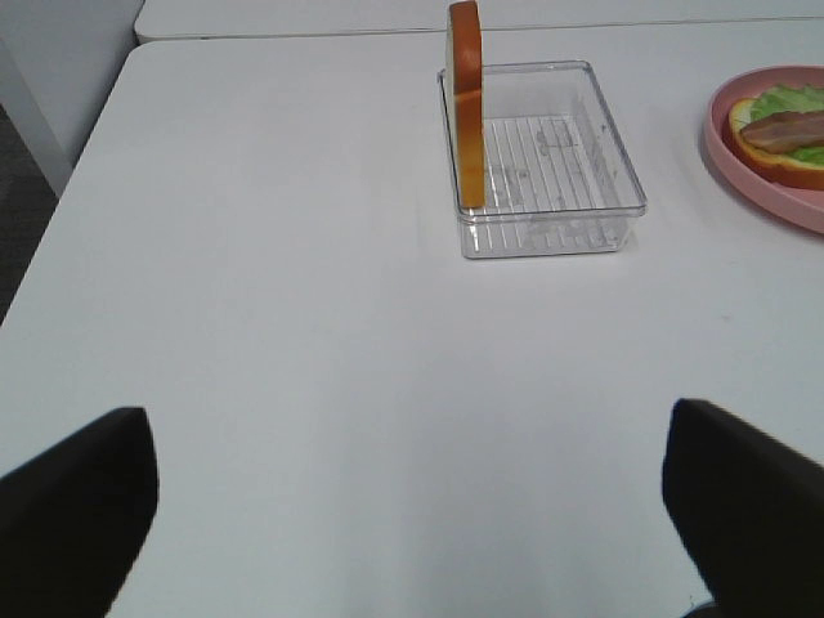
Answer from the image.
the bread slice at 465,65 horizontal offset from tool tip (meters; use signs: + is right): +0.043
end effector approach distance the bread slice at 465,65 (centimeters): 35.7
